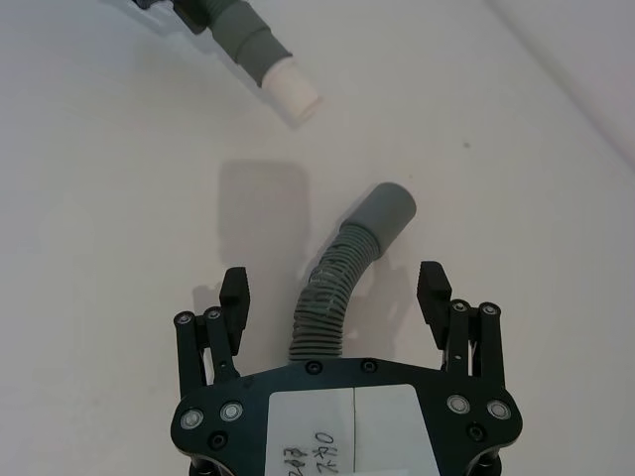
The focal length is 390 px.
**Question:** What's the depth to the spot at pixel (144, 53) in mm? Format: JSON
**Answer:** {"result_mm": 224}

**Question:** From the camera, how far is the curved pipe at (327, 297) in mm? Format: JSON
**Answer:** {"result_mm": 179}

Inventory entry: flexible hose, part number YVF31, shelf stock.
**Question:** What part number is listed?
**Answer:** The listed part number is YVF31.

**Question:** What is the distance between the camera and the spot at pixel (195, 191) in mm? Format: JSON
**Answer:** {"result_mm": 202}

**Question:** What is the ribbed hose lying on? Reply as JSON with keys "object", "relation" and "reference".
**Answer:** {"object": "ribbed hose", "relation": "on", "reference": "pale surface"}

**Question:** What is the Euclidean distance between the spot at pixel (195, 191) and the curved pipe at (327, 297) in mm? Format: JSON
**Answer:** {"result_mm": 89}

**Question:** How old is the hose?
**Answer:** I can't tell the hose's age from a photo.

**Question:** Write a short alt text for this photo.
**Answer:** A black two-fingered gripper is poised over a pale surface with grey tubing on it.

